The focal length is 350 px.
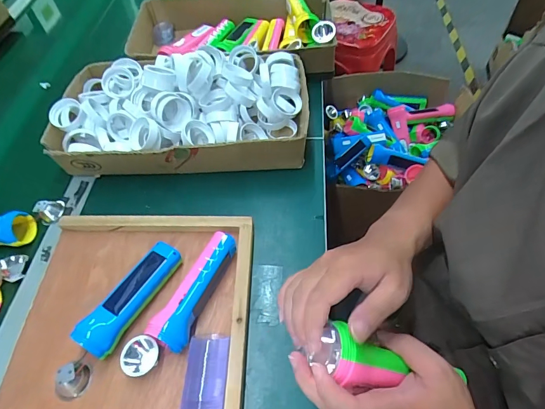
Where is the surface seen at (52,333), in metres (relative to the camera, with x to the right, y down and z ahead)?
(-0.292, 0.170, 0.470)

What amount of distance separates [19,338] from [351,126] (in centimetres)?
82.9

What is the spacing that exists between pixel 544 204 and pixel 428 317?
18.1cm

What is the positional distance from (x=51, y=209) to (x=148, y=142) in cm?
19.3

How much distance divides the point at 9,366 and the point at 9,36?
0.872 m

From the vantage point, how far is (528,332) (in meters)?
0.249

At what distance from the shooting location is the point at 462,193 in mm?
316

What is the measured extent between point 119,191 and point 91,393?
0.308 meters

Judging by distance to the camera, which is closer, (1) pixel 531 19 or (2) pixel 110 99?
(2) pixel 110 99

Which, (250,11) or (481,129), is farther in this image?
(250,11)

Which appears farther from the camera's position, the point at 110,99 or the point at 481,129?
the point at 110,99

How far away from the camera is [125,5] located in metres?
1.587

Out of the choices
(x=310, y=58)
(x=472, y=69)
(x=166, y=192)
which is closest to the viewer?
(x=166, y=192)

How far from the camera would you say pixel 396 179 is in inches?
34.82

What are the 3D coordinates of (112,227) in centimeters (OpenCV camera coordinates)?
(-24.1, 3.4, 53.4)

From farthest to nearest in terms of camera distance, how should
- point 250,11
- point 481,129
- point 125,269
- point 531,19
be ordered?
1. point 531,19
2. point 250,11
3. point 125,269
4. point 481,129

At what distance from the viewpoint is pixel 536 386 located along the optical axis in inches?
10.40

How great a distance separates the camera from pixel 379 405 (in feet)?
0.859

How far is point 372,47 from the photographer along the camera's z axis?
4.228 feet

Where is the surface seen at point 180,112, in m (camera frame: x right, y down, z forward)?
(-0.148, -0.149, 0.571)

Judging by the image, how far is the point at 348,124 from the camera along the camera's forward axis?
38.55 inches

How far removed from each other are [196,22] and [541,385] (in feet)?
3.038

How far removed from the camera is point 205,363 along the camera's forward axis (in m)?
0.388
